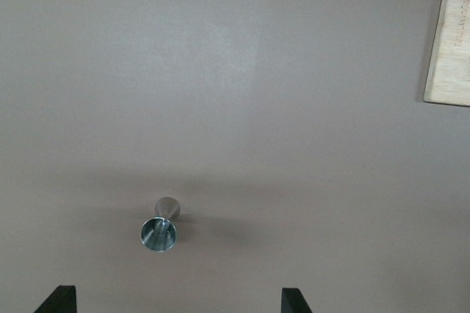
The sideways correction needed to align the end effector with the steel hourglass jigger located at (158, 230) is 4.9 cm left.
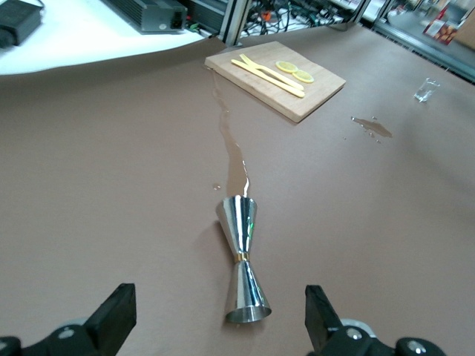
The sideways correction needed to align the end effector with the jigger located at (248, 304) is 1.8 cm right.
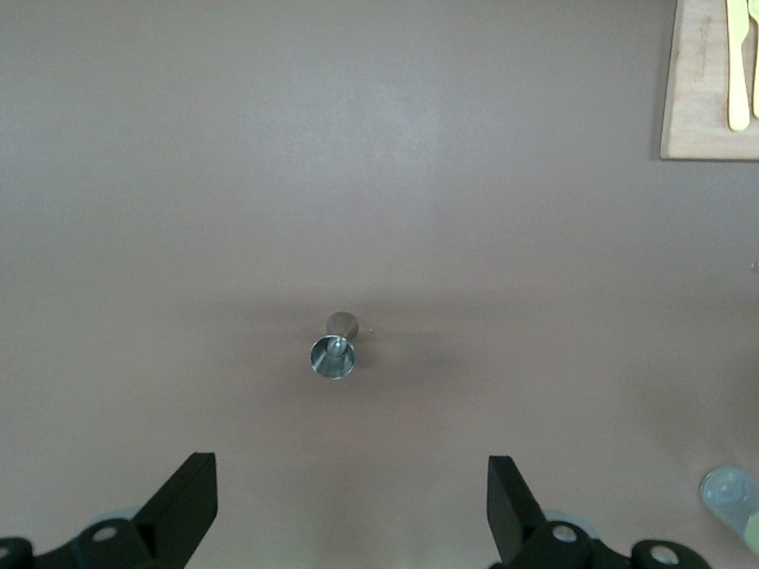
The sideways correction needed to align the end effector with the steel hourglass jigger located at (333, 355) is 4.3 cm left.
